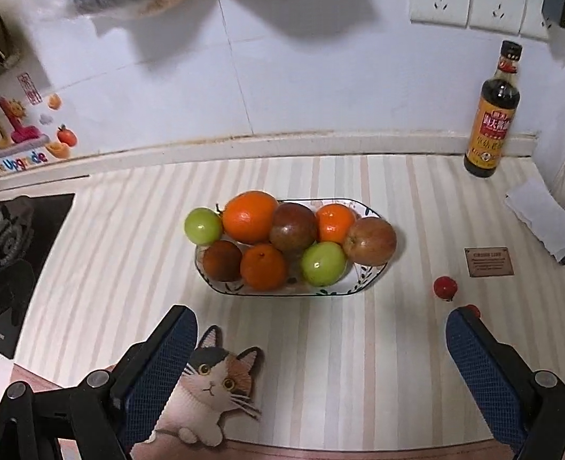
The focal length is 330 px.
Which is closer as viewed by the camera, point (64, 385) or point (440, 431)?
point (440, 431)

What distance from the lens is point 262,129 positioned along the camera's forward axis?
0.566 meters

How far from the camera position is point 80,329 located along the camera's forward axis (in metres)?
0.455

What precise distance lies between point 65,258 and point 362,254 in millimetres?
549

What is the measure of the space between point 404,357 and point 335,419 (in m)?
0.112

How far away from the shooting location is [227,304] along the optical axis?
1.456 ft

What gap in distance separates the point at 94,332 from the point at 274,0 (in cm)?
55.5

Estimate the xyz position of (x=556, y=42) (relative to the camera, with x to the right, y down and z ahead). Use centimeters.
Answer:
(41.4, -29.1, 31.4)

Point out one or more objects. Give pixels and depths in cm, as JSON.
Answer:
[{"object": "sauce bottle", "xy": [492, 122], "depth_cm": 40.4}, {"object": "plate", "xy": [366, 277], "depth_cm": 41.0}, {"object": "big orange", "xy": [249, 216], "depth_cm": 43.4}]

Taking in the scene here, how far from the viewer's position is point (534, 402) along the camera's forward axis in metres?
0.055

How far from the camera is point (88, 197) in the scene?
63.7 cm

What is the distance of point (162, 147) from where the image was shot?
614mm

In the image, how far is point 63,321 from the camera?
467 millimetres

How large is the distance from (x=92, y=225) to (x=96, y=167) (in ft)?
0.534

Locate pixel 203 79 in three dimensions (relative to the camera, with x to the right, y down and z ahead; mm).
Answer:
(-133, -241, 487)

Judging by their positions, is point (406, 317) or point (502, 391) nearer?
point (502, 391)

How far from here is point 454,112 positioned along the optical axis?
47.8 cm

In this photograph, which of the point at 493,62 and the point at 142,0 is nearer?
the point at 142,0
